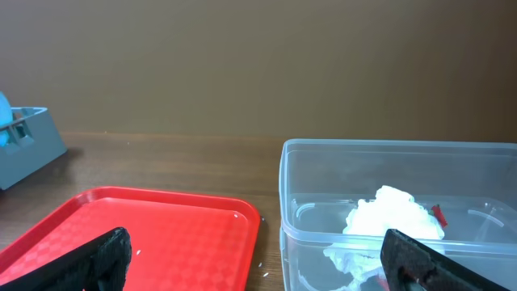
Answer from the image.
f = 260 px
left or right from the fingertips to the white tissue at (392, 212): right
claw tip to the red tray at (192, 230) distance: 29 centimetres
lens-to-white tissue at (392, 212) distance: 30 centimetres
